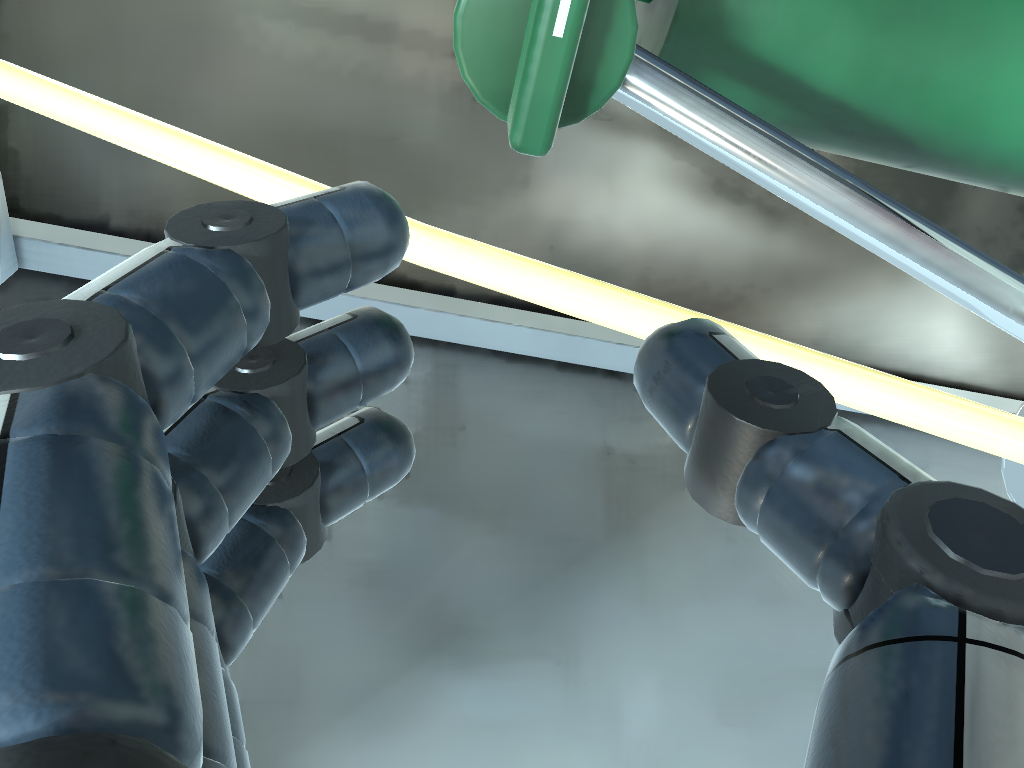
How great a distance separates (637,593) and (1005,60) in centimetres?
27.1

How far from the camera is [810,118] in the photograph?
1.031 ft

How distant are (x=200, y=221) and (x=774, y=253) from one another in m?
0.444

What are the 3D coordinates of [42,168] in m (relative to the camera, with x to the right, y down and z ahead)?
(-0.281, -0.129, 0.439)

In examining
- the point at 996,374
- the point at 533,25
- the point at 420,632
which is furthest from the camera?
the point at 996,374

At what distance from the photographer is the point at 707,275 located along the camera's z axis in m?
0.492

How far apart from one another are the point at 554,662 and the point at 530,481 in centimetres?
10.7

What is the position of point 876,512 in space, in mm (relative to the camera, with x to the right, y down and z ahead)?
(46, 16, 93)

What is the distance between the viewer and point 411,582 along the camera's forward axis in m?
0.320

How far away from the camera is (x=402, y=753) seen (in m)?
0.260

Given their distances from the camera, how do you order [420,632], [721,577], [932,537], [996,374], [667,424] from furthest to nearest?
[996,374], [721,577], [420,632], [667,424], [932,537]

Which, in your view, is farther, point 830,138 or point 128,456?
point 830,138

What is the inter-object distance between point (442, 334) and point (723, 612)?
9.21 inches

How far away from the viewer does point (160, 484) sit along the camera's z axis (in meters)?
0.065

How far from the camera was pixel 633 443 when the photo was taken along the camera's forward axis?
43.7cm

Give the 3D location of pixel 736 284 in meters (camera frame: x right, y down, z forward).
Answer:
(0.152, -0.067, 0.496)

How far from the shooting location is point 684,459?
43.5cm

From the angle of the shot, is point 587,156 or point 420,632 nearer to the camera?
point 420,632

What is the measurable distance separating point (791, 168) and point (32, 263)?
43.2 cm

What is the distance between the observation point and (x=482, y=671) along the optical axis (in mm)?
293

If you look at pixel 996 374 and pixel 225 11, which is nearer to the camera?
pixel 225 11

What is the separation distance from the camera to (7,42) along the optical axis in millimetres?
399

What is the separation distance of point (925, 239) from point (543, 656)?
0.700ft
